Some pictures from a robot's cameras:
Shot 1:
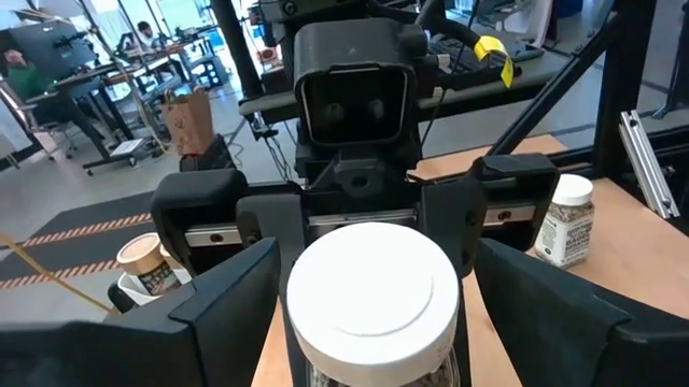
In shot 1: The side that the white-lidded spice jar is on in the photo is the left.
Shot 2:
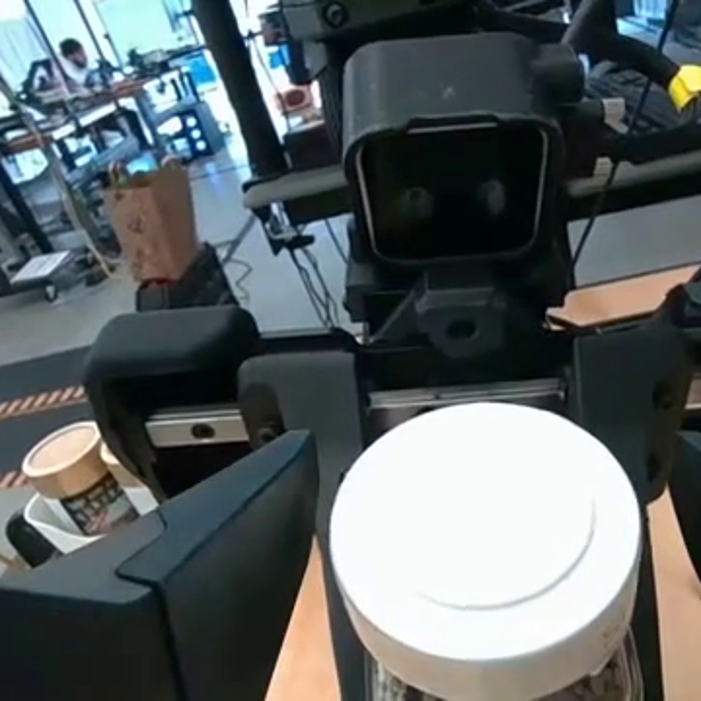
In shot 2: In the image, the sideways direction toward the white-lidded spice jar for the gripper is left.
